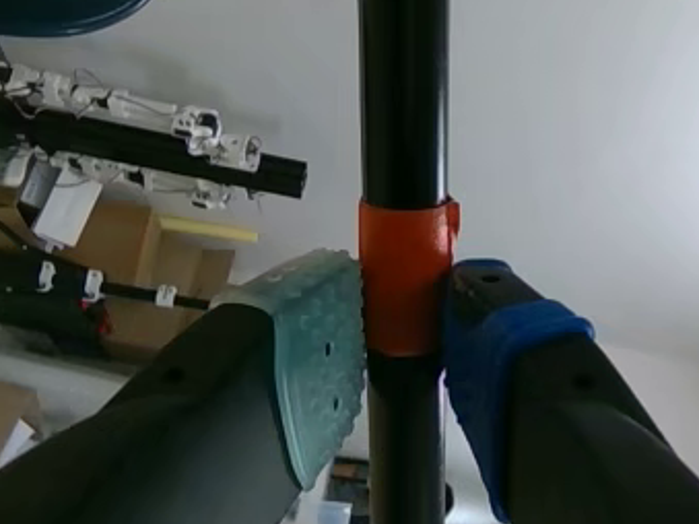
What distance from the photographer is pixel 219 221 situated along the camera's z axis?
2362 mm

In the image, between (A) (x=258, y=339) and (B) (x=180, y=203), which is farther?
(B) (x=180, y=203)

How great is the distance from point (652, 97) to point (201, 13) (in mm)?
894

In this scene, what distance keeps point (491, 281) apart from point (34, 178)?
2.087 meters

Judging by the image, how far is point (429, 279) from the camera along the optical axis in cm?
10.9

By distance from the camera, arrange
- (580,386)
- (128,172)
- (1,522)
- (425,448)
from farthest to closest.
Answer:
(128,172), (425,448), (580,386), (1,522)

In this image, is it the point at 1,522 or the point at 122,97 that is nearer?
the point at 1,522

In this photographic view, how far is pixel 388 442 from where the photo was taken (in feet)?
0.388

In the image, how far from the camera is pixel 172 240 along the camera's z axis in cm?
243.4

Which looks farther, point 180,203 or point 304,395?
point 180,203

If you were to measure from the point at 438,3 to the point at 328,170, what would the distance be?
192.5 centimetres

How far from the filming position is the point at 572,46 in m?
1.455

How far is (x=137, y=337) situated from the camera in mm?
2383

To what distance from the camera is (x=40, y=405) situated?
221.3 centimetres

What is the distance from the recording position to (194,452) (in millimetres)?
77

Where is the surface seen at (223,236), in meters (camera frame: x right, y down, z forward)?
(-0.349, -0.074, 2.388)

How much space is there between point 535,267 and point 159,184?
1014 mm

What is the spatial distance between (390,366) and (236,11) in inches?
61.64

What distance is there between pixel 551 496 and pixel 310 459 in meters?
0.033

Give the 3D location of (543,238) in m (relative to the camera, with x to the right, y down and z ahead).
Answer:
(0.511, -0.063, 2.087)

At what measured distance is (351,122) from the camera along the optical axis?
1.819 m

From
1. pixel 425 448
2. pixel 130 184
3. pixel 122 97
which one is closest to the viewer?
pixel 425 448

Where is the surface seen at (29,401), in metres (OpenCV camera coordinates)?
(-0.780, 0.345, 2.135)
